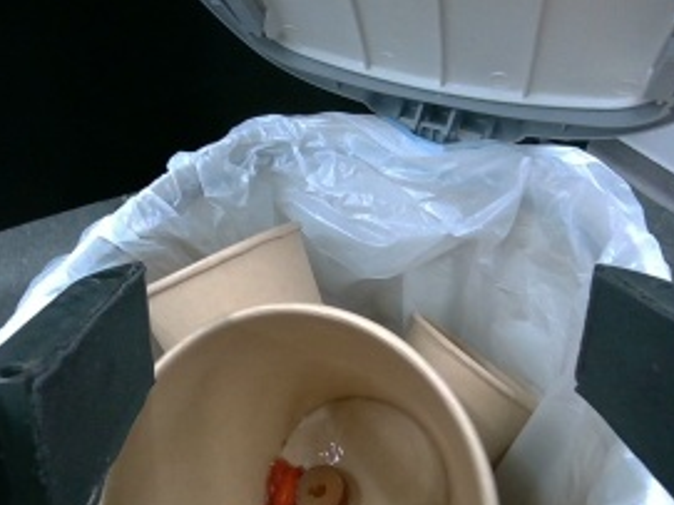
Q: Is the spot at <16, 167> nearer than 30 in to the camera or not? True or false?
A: False.
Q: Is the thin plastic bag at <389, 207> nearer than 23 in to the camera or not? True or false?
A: True.
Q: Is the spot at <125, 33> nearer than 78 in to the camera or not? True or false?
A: True.
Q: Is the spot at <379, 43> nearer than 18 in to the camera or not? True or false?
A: True.
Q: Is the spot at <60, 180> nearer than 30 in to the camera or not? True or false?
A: False.
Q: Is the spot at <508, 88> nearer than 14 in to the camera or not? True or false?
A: True.
